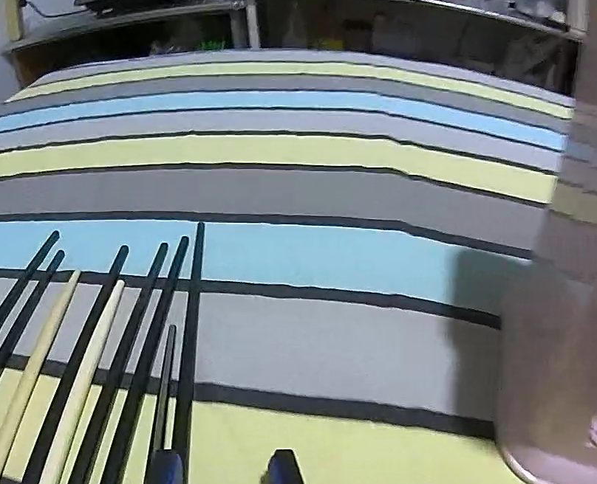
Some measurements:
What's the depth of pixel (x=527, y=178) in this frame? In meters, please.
About 0.284 m.
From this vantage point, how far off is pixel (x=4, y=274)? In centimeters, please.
Roughly 20.3 cm from the viewpoint.
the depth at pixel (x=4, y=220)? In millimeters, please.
245 mm, roughly.
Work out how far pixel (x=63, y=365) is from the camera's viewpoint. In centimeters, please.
Roughly 15.7 cm from the viewpoint.
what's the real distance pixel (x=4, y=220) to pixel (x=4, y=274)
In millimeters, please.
Close to 61 mm.
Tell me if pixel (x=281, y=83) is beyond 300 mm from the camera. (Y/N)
Y
